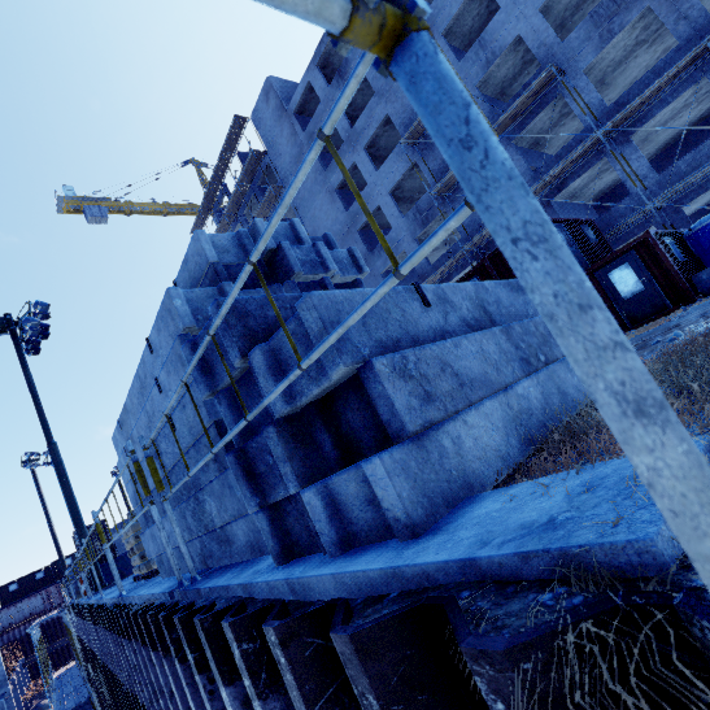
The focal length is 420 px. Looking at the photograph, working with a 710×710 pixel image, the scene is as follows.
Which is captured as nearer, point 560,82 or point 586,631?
point 586,631

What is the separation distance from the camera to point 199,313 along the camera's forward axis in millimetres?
3443

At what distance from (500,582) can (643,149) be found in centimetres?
2992

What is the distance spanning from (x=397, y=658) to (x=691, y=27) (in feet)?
84.5

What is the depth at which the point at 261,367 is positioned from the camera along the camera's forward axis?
2121 millimetres

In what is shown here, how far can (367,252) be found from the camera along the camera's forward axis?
1286 inches

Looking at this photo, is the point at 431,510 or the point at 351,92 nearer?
the point at 351,92

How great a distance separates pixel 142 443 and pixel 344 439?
8.47ft

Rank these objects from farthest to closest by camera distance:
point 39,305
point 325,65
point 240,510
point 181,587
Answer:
1. point 325,65
2. point 39,305
3. point 181,587
4. point 240,510

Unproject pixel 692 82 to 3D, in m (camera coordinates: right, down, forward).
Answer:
(13.76, -11.09, 18.41)

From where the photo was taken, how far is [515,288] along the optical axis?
3.52 metres

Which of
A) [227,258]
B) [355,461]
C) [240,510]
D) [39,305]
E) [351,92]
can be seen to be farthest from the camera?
[39,305]

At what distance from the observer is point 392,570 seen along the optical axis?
4.36 feet

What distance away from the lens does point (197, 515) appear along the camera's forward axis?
3.84 metres

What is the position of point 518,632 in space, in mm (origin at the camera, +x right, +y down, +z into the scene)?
(297, 509, 744)

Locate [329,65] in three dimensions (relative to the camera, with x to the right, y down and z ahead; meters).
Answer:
(-2.15, -22.59, 33.95)

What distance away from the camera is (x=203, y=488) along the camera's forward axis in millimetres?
3590

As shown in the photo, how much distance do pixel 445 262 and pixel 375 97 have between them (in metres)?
13.0

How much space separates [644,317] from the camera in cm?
1408

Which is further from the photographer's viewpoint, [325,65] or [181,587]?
[325,65]

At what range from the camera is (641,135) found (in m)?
22.1

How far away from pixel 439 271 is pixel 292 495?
2558 centimetres

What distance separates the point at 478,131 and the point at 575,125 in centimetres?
3242
